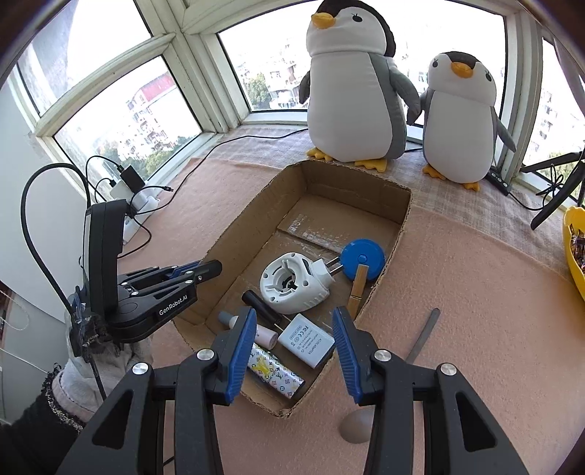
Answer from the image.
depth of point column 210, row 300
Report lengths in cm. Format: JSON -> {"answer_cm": 25.8}
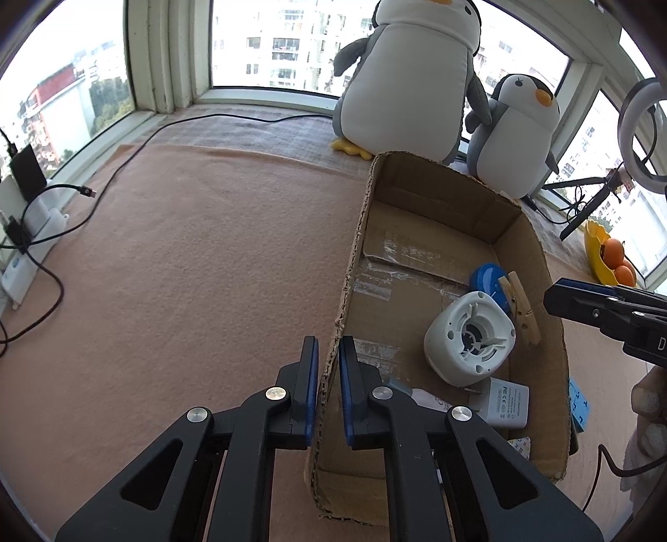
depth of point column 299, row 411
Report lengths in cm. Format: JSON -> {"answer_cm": 7.4}
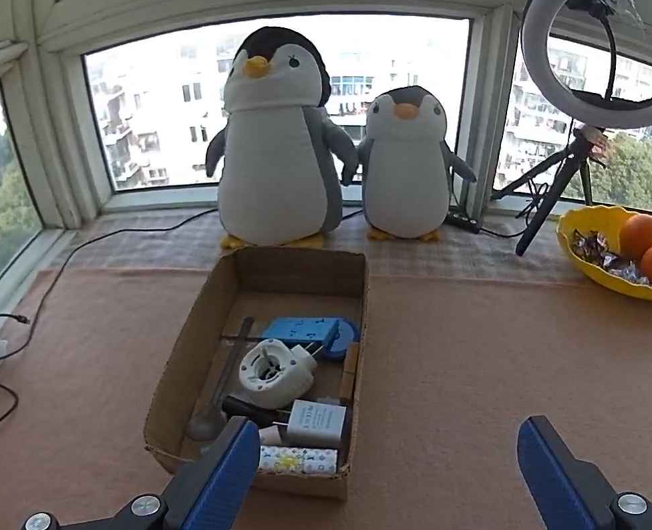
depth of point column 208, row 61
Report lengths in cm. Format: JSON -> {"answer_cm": 57.8}
